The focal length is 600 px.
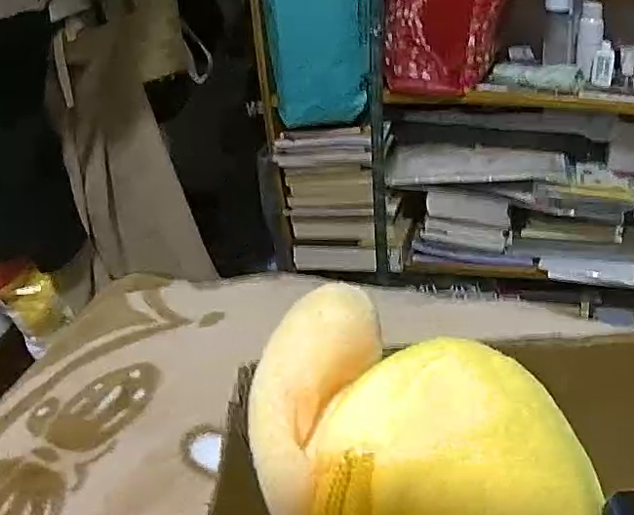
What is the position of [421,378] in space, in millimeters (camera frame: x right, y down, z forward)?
(17, 20, 96)

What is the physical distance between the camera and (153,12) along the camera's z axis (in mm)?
963

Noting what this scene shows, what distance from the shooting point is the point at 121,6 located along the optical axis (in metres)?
0.92

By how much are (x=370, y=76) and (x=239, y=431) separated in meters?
0.78

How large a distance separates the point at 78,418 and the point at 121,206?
71.8 centimetres

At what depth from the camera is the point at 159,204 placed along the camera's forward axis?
41.94 inches

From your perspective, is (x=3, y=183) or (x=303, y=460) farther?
(x=3, y=183)

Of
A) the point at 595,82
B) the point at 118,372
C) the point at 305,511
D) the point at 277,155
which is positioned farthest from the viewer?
the point at 277,155

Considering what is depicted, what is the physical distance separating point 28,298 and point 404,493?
1.12m

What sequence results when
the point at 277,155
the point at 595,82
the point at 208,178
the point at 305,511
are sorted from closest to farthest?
the point at 305,511 < the point at 595,82 < the point at 277,155 < the point at 208,178

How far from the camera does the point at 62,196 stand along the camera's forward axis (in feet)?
3.24

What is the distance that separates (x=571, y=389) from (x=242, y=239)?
102.5 centimetres

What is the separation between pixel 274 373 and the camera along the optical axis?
3.93 inches

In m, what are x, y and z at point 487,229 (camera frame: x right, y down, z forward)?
(0.297, -0.052, 1.033)

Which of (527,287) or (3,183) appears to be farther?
(527,287)

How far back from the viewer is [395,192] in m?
1.06

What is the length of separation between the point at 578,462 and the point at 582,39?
97.5 centimetres

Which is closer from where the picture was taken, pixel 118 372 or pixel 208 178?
pixel 118 372

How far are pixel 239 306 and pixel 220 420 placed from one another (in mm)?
138

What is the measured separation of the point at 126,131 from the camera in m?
1.00

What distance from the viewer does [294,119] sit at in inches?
38.78

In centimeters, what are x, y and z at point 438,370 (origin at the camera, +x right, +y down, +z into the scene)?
(2.0, 1.9, 9.7)

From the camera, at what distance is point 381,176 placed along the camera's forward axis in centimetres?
90.7
